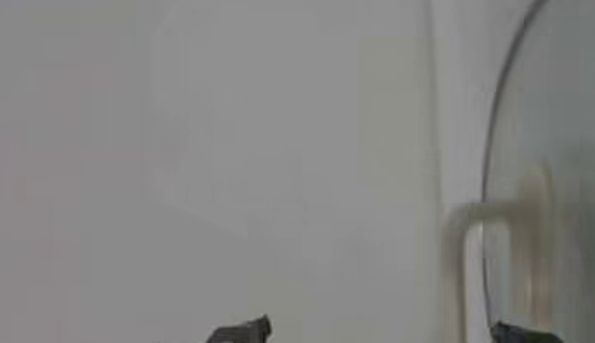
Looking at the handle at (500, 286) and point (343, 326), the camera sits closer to the handle at (500, 286).
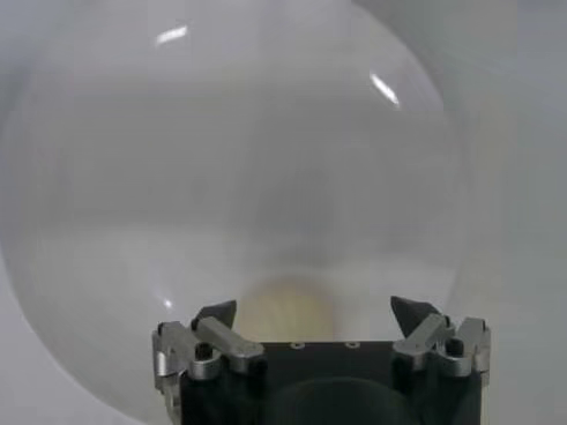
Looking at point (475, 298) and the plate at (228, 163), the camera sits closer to the plate at (228, 163).
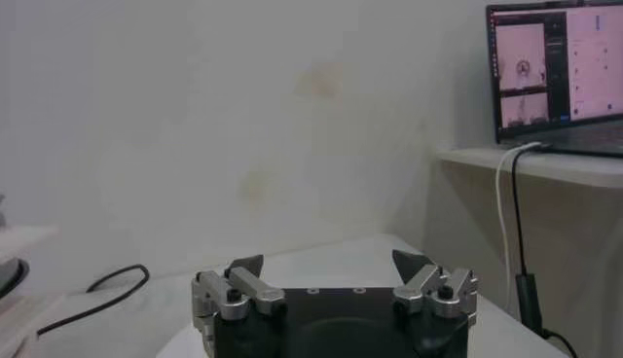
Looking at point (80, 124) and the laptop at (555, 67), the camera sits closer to point (80, 124).
